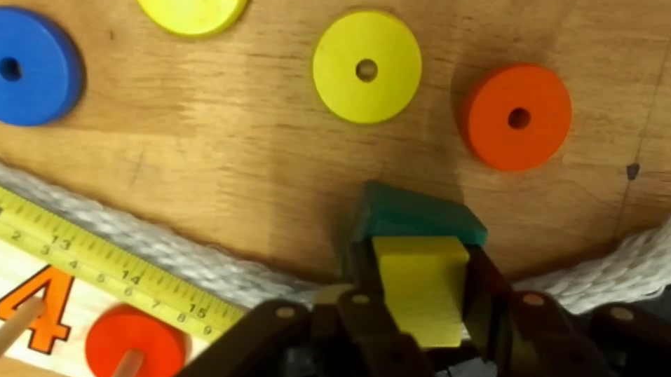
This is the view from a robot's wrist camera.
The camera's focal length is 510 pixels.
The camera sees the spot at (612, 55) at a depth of 7.1in.
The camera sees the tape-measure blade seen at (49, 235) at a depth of 6.7in.
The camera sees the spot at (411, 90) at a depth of 6.8in.
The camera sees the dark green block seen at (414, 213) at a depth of 6.8in.
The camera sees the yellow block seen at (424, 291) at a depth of 6.1in.
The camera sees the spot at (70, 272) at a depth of 6.8in.
